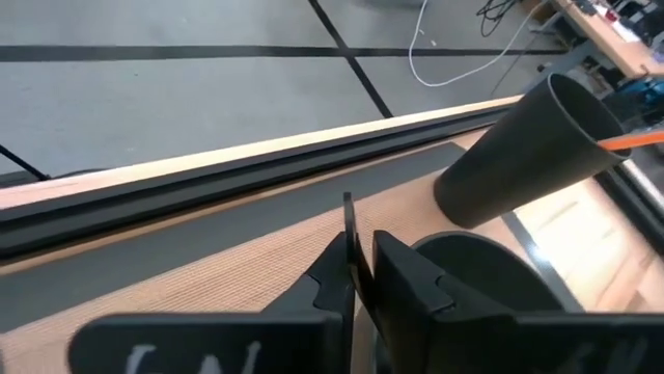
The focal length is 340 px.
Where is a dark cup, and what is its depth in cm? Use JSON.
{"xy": [537, 152], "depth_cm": 22.9}
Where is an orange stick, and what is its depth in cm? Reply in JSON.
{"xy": [630, 140], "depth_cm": 19.2}
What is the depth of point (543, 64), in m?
3.18
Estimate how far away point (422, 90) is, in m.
2.01
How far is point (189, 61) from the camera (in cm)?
133.8
